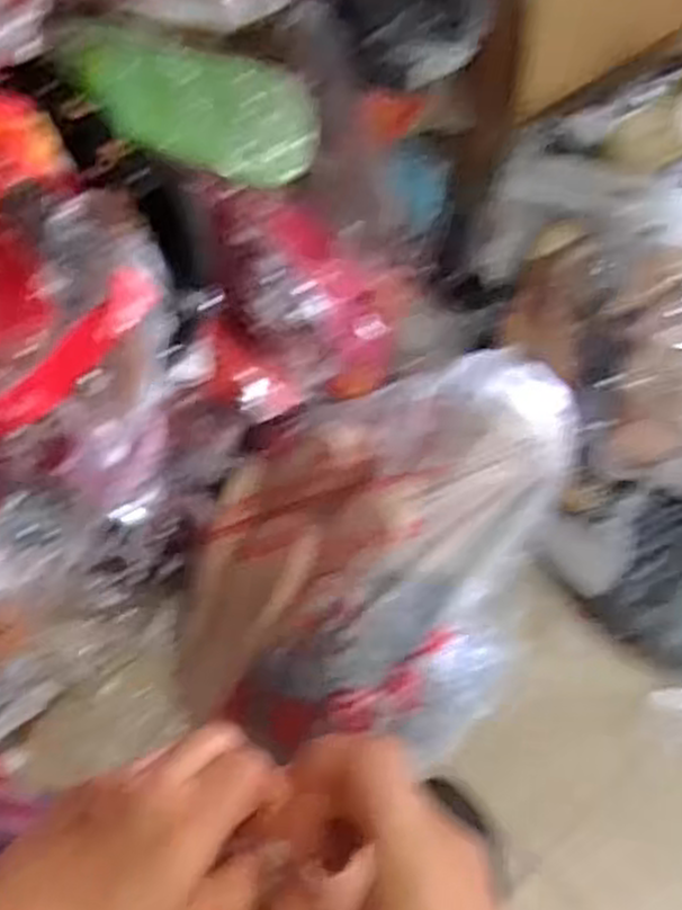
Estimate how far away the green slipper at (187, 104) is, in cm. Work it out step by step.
Opposite edges: (53, 56), (319, 145)
Actual span across the line of sight ≈ 27.5 cm
Span in pixels = √((319 - 53)² + (145 - 56)²) = 280 px
Focal length ≈ 880 px
Depth = focal length × actual span / span in pixels = 880 × 27.5 / 280 = 86.4 cm
